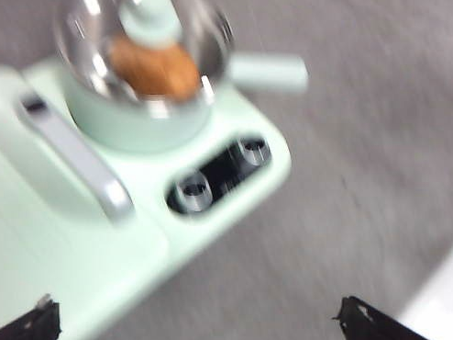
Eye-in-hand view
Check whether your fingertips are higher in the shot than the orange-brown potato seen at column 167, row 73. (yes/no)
No.
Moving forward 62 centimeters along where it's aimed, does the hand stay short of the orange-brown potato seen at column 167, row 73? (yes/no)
No
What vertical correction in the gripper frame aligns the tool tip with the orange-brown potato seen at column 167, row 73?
Move 5.7 centimeters up.
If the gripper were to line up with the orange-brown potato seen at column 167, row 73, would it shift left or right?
Left, that's it.
